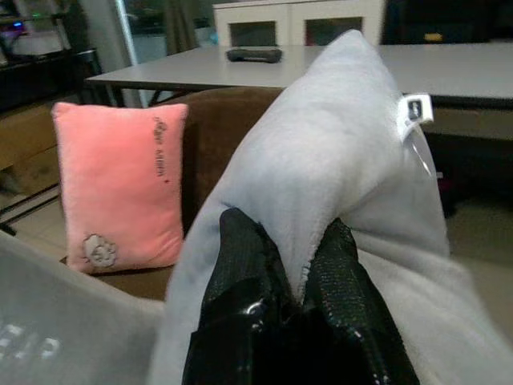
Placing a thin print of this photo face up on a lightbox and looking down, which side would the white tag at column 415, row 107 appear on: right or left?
Right
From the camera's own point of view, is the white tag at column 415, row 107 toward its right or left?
Right
